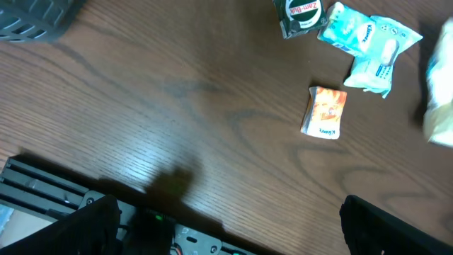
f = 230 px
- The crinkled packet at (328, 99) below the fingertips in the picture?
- no
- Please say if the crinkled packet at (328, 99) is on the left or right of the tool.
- right
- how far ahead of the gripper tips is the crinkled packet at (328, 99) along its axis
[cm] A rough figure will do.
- about 25cm
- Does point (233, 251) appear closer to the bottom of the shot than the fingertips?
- yes
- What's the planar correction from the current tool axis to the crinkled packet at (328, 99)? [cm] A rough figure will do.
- 15cm to the right and 4cm down
